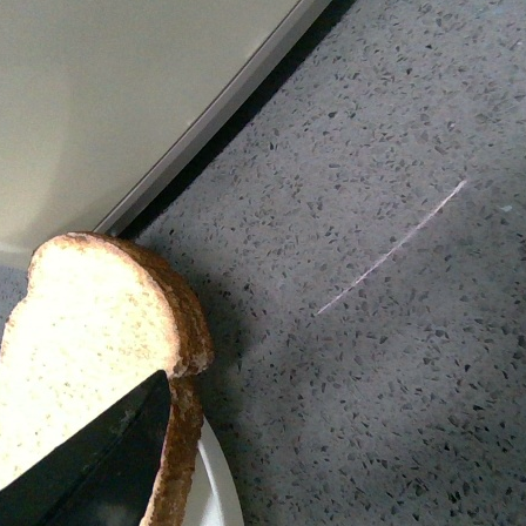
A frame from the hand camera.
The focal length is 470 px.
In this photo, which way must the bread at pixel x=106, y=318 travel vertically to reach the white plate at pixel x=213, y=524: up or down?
Down.
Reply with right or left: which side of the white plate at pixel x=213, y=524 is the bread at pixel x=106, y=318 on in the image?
Left.
